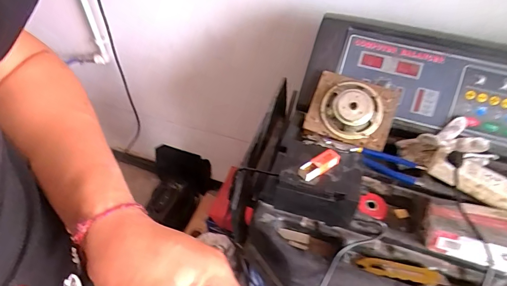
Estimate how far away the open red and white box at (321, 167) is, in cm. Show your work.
Edge pixels: (301, 177), (338, 153)
Actual span ≈ 7.4 cm
Span in pixels = √((338 − 301)² + (177 − 153)²) = 44 px
Focal length ≈ 330 px
Depth = focal length × actual span / span in pixels = 330 × 7.4 / 44 = 55.5 cm
